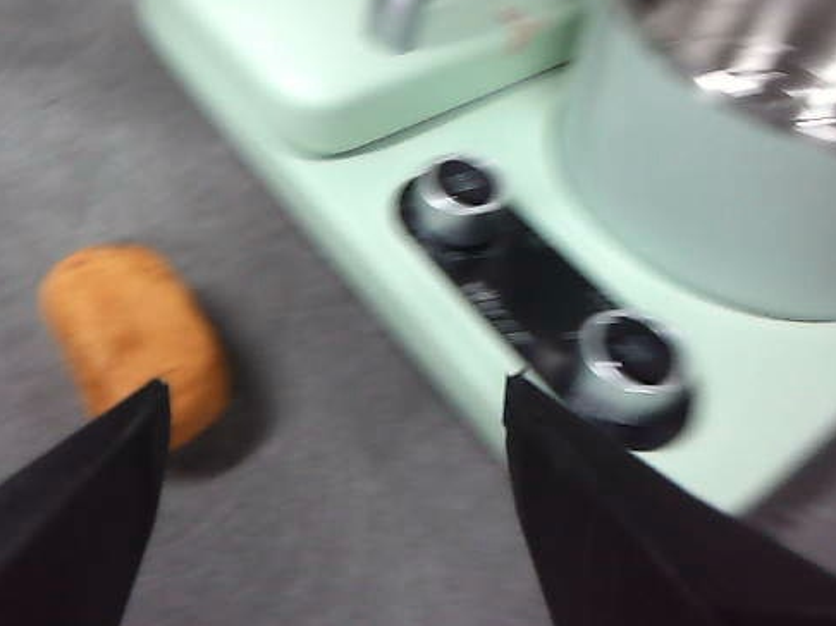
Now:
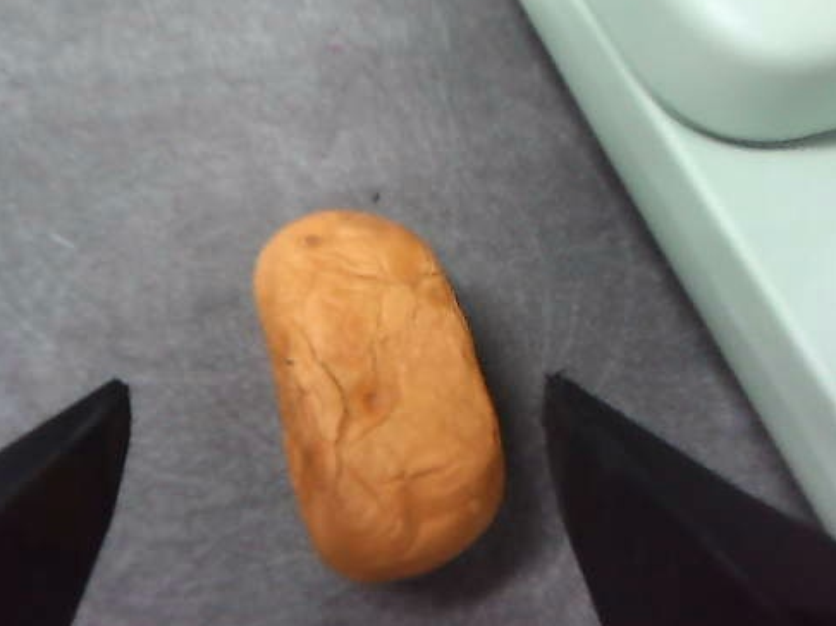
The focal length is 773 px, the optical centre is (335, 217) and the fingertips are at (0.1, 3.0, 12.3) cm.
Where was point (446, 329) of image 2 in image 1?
[170, 292]
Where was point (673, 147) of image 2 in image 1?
[296, 167]
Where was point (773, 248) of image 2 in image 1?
[352, 209]
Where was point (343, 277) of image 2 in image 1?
[99, 278]
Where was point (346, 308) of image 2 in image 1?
[104, 294]
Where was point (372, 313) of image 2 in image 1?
[121, 293]
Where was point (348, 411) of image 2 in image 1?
[114, 350]
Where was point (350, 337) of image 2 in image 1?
[108, 309]
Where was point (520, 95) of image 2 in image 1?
[211, 163]
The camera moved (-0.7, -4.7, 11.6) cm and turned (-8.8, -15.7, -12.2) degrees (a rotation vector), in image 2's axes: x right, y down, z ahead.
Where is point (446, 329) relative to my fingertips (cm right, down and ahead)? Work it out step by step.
Same point in image 1: (170, 292)
Lens distortion: small
Without the rotation = (170, 292) rotated by (8.8, 15.7, 12.2) degrees = (384, 159)
Shift in y = 159 - 329 = -170 px
Pixels from centre = 159 - 217 = -58 px
Depth = (focal length · move down - pixels from centre · move ahead) / shift = (773 · (-4.7) - (-58) · 11.6) / (-170) = (-3633.1 - (-672.8)) / (-170) = -2960.3 / (-170) = 17.4 cm
Right of the camera = (x - centre x) · depth / focal length = (446 - 335) · 17.4 / 773 = 2.5 cm
Down from the camera = (y - centre y) · depth / focal length = (329 - 217) · 17.4 / 773 = 2.5 cm
Offset = (right, down, depth) - fingertips = (2.5, 2.5, 17.4) - (0.1, 3.0, 12.3) = (2.4, -0.5, 5.1) cm
Between the fingers? no
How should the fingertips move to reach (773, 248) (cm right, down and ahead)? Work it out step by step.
Same point in image 1: (352, 209)
Lens distortion: small
Without the rotation = (352, 209) rotated by (8.8, 15.7, 12.2) degrees = (586, 114)
Shift in x = 586 - 773 = -187 px
Pixels from centre = 586 - 335 = 251 px
Depth = (focal length · move right - pixels from centre · move ahead) / shift = (773 · (-0.7) - 251 · 11.6) / (-187) = (-541.1 - 2911.6) / (-187) = -3452.7 / (-187) = 18.5 cm
Right of the camera = (x - centre x) · depth / focal length = (773 - 335) · 18.5 / 773 = 10.5 cm
Down from the camera = (y - centre y) · depth / focal length = (248 - 217) · 18.5 / 773 = 0.7 cm
Offset = (right, down, depth) - fingertips = (10.5, 0.7, 18.5) - (0.1, 3.0, 12.3) = (10.4, -2.3, 6.2) cm
Between the fingers? no
